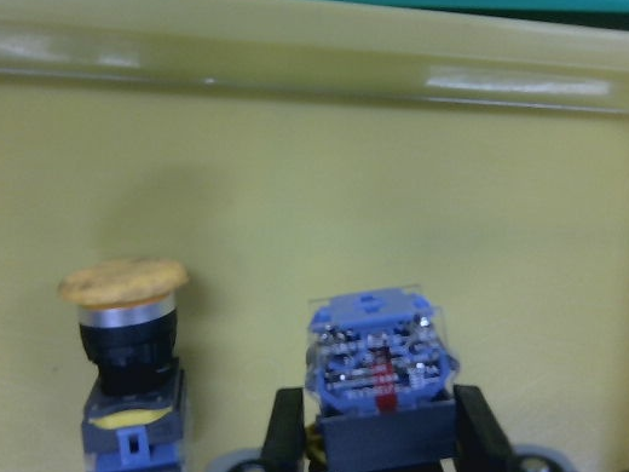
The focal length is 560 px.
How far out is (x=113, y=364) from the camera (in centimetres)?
17.7

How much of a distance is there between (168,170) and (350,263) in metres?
0.075

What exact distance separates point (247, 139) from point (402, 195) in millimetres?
62

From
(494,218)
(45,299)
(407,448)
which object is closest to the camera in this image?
(407,448)

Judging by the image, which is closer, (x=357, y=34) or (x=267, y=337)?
(x=357, y=34)

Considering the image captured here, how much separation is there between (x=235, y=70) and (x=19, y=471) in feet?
0.522

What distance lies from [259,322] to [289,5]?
0.112 meters

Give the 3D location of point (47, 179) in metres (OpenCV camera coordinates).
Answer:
(-0.089, -0.019, 0.190)

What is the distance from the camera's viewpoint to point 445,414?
0.460 feet

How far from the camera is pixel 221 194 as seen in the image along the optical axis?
0.661ft

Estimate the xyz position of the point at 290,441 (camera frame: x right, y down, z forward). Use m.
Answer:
(-0.005, 0.046, 0.129)

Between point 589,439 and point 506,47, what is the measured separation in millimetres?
176

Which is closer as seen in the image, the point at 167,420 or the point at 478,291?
the point at 167,420

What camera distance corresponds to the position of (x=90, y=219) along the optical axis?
0.641 feet

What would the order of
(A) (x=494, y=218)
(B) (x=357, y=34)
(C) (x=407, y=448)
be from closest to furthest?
1. (C) (x=407, y=448)
2. (B) (x=357, y=34)
3. (A) (x=494, y=218)

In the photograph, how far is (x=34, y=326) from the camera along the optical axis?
198mm

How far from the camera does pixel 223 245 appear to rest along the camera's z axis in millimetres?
205

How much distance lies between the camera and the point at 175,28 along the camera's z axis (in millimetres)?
162

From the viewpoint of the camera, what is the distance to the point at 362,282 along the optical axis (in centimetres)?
21.6

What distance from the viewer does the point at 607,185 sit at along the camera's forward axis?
228 millimetres

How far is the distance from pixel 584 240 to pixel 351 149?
10.8cm

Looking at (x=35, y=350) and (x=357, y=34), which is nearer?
(x=357, y=34)

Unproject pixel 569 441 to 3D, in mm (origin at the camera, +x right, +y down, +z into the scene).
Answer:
(112, 90, 244)
